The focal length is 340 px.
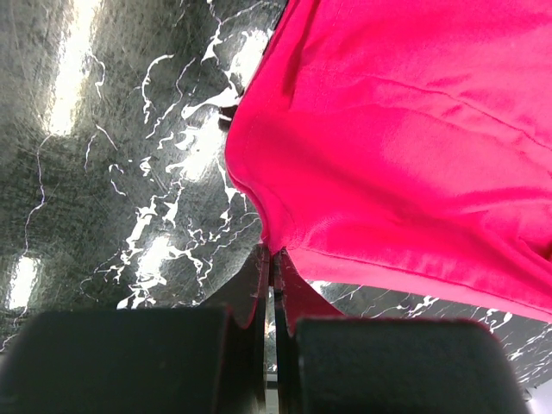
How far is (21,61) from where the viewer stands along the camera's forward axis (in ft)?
0.51

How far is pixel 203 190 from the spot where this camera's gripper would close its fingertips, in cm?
9.4

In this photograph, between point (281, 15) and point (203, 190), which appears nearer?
point (281, 15)

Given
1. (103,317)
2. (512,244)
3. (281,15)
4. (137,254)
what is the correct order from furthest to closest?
1. (512,244)
2. (137,254)
3. (281,15)
4. (103,317)

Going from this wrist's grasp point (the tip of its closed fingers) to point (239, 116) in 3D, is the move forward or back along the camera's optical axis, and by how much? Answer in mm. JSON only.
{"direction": "forward", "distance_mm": 42}

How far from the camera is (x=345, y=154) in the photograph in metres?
0.22

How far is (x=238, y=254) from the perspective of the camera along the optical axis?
0.878 feet

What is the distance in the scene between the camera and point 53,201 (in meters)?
0.20

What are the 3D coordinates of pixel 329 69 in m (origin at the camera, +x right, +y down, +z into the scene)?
(0.027, -0.073, 0.173)

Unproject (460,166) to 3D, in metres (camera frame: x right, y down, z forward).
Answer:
(0.137, -0.032, 0.251)

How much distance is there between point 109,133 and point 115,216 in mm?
60

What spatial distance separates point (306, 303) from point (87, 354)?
59 mm

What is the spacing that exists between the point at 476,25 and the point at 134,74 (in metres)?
0.18

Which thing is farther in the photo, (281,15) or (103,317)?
(281,15)

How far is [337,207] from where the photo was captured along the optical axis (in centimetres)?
22.9

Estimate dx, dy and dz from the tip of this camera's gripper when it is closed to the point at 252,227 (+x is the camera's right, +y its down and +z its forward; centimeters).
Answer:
(-1.7, -0.6, 10.4)

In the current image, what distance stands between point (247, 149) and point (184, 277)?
12.8cm

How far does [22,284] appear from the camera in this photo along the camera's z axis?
0.24m

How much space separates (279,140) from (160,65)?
76mm

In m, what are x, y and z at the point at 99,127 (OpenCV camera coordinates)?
(-0.098, -0.046, 0.183)

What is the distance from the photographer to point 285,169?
210mm

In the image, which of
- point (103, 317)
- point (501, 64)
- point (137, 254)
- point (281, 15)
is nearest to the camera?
point (103, 317)

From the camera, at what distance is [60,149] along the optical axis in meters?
0.19

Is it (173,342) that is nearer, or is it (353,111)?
(173,342)

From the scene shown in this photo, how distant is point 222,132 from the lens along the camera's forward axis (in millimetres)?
201

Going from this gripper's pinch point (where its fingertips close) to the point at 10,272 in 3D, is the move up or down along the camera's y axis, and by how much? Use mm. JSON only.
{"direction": "down", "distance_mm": 24}

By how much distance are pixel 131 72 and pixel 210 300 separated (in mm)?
137
